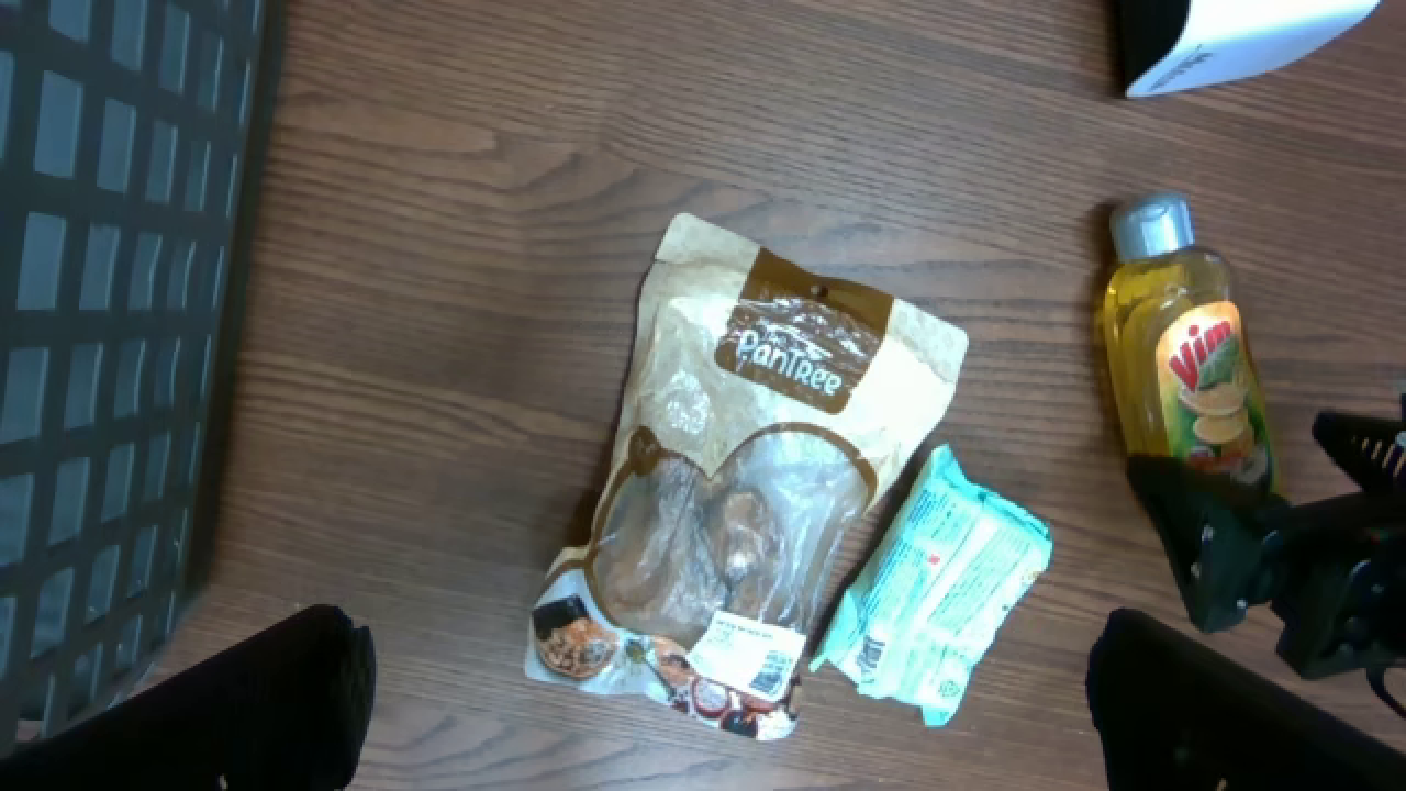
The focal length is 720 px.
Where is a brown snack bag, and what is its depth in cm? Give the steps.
Pixel: (794, 370)
Edges: (654, 697), (823, 277)
Apparent size = √((823 − 654)² + (697 − 277)²) = 453 px
Real size ≈ 21.5 cm
Distance = focal length × real size / apparent size = 720 × 21.5 / 453 = 34.2 cm
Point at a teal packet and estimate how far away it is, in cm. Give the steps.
Pixel: (954, 567)
Edges: (874, 695), (998, 496)
Apparent size = √((998 − 874)² + (695 − 496)²) = 234 px
Real size ≈ 11.6 cm
Distance = focal length × real size / apparent size = 720 × 11.6 / 234 = 35.7 cm
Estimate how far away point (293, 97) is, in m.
0.32
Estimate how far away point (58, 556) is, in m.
0.22
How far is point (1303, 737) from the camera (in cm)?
6.2
